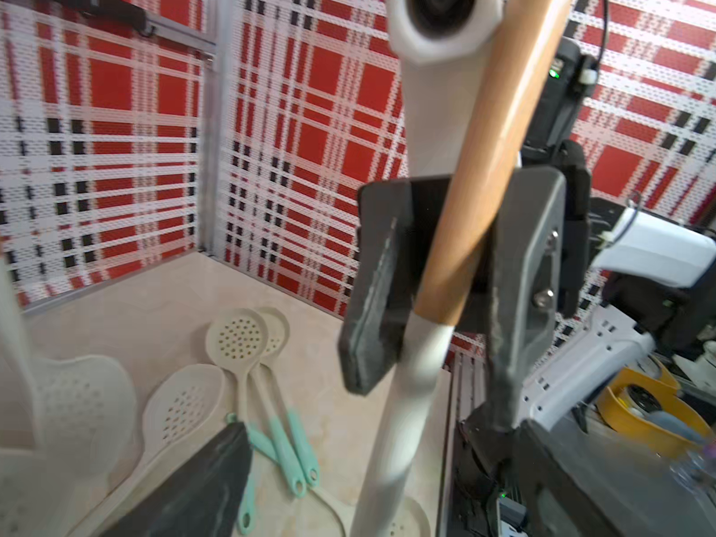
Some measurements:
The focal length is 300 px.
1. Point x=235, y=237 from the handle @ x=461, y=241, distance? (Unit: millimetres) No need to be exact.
about 857 mm
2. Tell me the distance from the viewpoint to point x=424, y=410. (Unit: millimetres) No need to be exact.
about 103 mm
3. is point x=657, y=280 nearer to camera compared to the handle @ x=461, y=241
no
